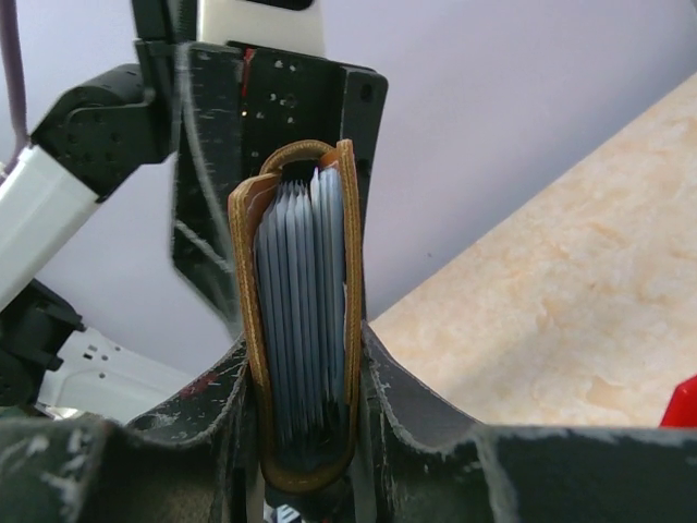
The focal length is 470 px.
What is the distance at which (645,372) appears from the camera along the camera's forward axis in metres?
0.420

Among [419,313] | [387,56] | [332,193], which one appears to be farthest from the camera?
[419,313]

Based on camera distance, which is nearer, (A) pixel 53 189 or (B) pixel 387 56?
(A) pixel 53 189

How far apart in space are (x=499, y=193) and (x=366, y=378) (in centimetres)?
68.6

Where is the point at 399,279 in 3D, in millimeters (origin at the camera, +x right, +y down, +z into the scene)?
(80, 29, 765)

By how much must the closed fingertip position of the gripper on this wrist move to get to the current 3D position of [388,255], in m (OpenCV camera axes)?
(0.072, -0.031, 0.598)

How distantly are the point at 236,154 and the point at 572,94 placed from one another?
0.657 m

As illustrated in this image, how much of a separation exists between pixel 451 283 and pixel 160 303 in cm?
44.8

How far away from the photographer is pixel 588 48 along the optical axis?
26.43 inches

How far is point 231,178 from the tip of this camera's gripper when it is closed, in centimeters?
7.4

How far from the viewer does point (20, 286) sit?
0.344 meters

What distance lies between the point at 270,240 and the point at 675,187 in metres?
0.590

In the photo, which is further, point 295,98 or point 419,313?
point 419,313

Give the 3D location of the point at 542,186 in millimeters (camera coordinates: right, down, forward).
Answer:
(300, -115, 742)

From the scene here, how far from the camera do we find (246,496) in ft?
0.267

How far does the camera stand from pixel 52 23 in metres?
0.562

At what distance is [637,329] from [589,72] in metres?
0.412

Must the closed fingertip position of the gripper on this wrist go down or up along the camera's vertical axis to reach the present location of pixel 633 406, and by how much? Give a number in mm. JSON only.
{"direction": "down", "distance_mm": 101}

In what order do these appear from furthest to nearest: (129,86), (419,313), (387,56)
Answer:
1. (419,313)
2. (387,56)
3. (129,86)

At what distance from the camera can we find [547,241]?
618 millimetres

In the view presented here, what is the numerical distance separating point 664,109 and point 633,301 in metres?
0.338

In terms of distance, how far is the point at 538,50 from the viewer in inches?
26.01

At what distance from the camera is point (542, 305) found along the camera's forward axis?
21.53 inches

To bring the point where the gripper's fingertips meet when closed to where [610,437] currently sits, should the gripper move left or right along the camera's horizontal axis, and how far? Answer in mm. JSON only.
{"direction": "right", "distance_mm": 30}

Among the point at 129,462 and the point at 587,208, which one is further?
the point at 587,208

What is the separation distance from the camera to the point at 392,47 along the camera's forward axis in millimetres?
628

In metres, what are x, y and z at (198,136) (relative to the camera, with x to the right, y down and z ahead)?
(-0.058, -0.048, 0.179)
